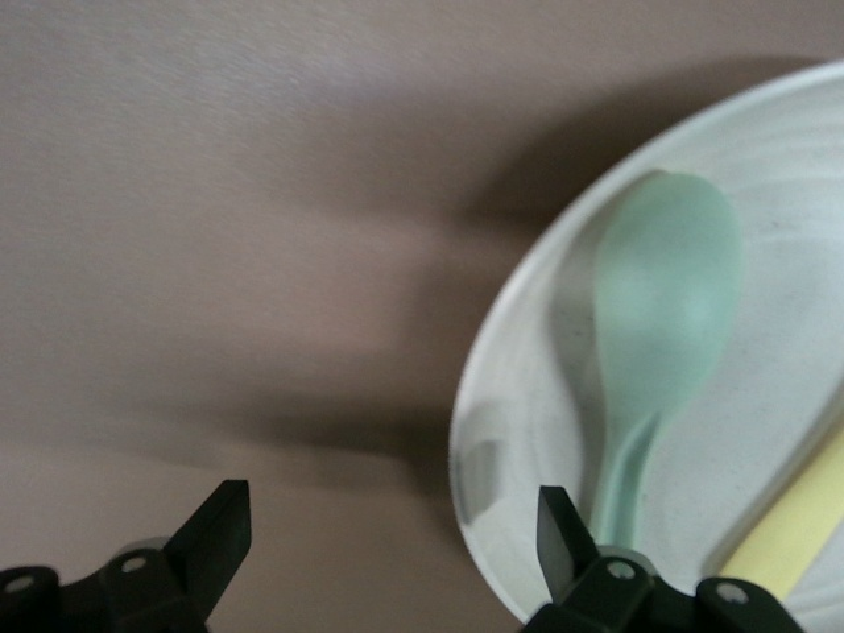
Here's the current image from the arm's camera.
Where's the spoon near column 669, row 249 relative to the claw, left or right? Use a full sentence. From the hand's current position, the spoon near column 669, row 249 is to the right.
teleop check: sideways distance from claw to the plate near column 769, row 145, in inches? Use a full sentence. Laterally, the plate near column 769, row 145 lies away from the gripper tips by 4.0 in right.
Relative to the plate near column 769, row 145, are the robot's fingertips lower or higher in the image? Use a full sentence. In the image, the robot's fingertips appear lower than the plate near column 769, row 145.
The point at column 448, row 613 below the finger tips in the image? Yes.
